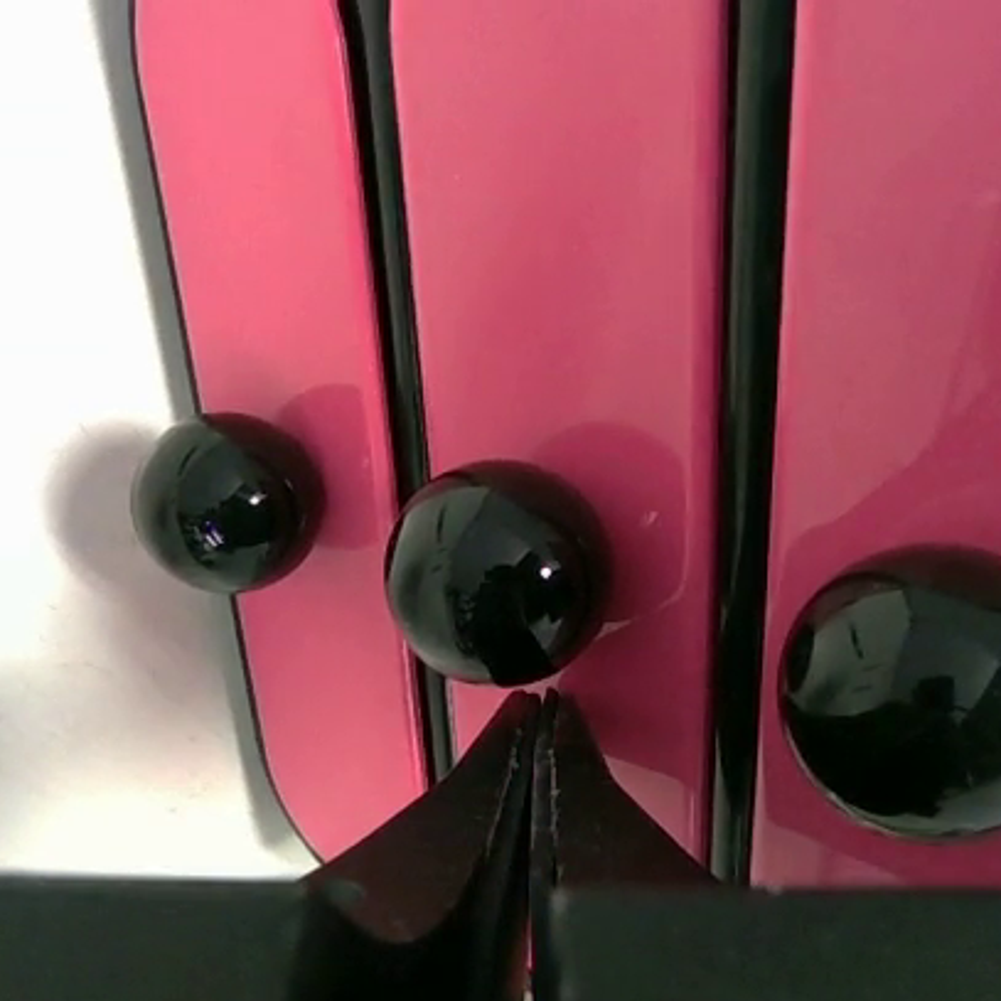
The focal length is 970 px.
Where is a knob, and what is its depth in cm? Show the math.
Location: (933, 665)
Edge pixels: (932, 552), (932, 837)
Apparent size = 837 - 552 = 285 px
Real size ≈ 2.8 cm
Depth = focal length * real size / apparent size = 970 * 2.8 / 285 = 9.5 cm
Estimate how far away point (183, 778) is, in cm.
21.0
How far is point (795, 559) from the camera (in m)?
0.112
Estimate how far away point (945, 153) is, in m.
0.087
